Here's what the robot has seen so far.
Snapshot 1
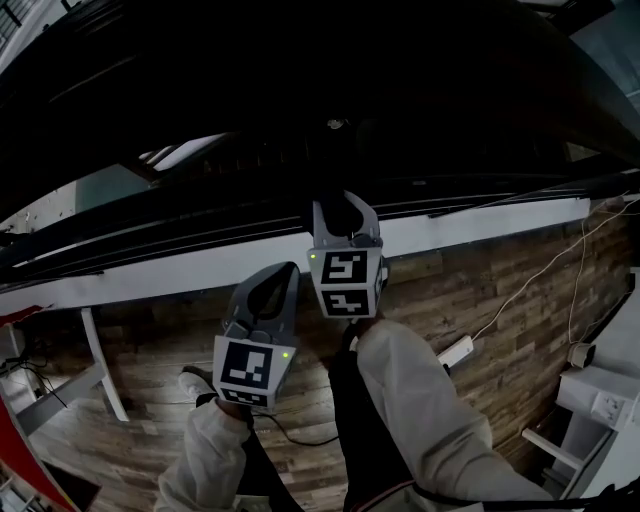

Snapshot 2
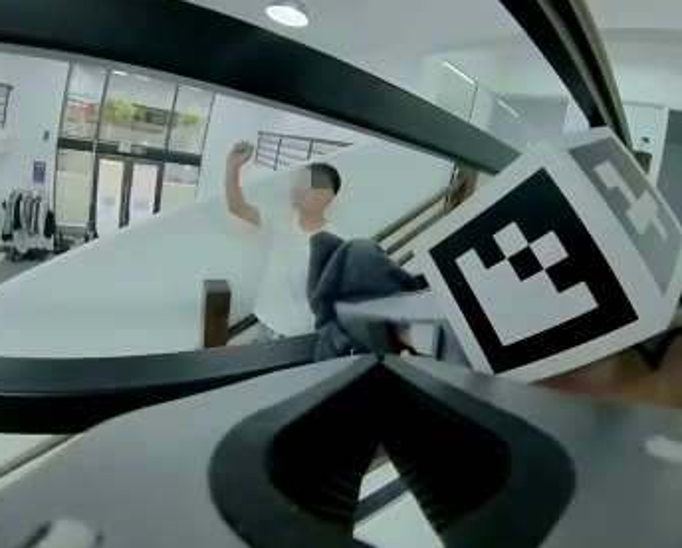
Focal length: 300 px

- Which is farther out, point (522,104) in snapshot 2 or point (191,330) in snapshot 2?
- Point (522,104) in snapshot 2
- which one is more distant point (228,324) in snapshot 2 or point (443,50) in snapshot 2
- Point (443,50) in snapshot 2
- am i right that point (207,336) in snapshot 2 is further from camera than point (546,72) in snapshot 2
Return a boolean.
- False
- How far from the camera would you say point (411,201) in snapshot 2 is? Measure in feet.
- About 7.5 feet
